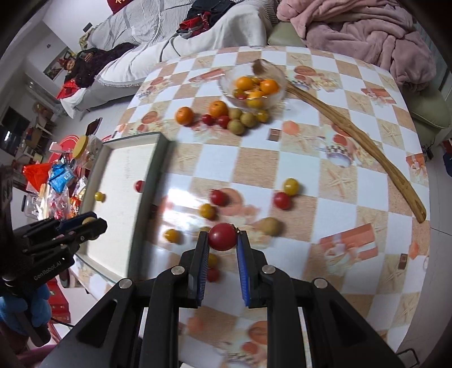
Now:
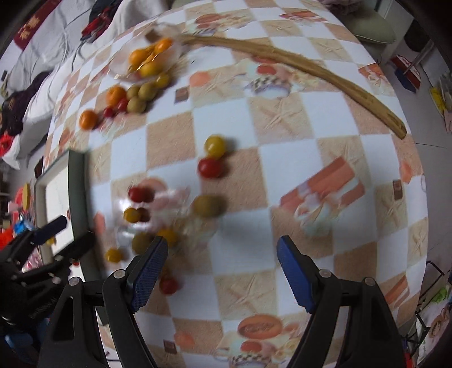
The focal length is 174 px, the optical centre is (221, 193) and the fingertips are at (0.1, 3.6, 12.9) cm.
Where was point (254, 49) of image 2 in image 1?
[335, 119]
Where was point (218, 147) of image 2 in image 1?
[293, 189]
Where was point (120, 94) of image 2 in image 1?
[224, 110]
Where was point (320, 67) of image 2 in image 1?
[377, 150]
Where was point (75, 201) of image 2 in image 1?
[150, 177]
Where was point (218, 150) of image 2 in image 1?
[292, 191]
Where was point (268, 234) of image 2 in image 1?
[303, 261]
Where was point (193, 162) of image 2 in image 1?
[269, 191]
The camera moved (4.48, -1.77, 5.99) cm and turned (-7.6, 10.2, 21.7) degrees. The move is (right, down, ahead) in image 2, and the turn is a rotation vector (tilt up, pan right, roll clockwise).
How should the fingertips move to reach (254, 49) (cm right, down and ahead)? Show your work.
In image 1: (335, 119)
Lens distortion: too large to triangulate
Depth by eye ≈ 17.5 cm
Right of the camera ≈ 4.5 cm
Down from the camera ≈ -19.6 cm
From the fingertips = (right, down, depth) − fingertips = (4.5, -19.6, 17.5) − (0.1, 3.6, 12.9) = (4.4, -23.2, 4.6) cm
Between the fingers? no
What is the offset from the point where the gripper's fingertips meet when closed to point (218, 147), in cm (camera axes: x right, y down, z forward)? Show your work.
In image 1: (293, 189)
Lens distortion: too large to triangulate
Depth by eye ≈ 16.3 cm
Right of the camera = (x − centre x) × depth ÷ focal length = (218 − 221) × 16.3 ÷ 174 = -0.3 cm
Down from the camera = (y − centre y) × depth ÷ focal length = (147 − 193) × 16.3 ÷ 174 = -4.3 cm
From the fingertips = (right, down, depth) − fingertips = (-0.3, -4.3, 16.3) − (0.1, 3.6, 12.9) = (-0.4, -7.9, 3.4) cm
Between the fingers? no
